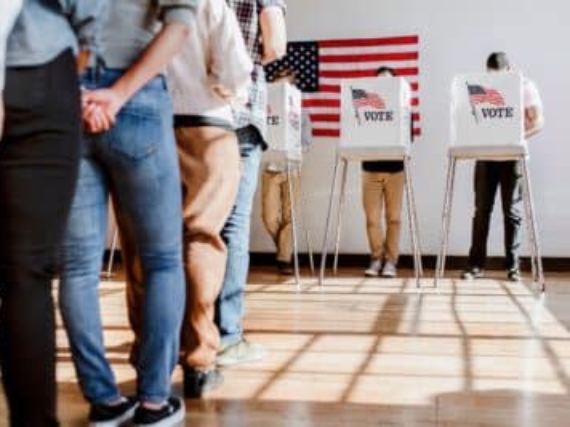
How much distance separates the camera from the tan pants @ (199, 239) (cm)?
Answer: 439.8 cm
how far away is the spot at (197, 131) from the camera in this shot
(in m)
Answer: 4.361 m
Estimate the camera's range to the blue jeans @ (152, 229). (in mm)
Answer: 3983 mm
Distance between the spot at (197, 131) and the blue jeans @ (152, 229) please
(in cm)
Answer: 54.6 cm
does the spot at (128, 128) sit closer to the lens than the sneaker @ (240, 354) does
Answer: yes
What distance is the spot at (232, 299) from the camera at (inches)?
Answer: 193.3 in
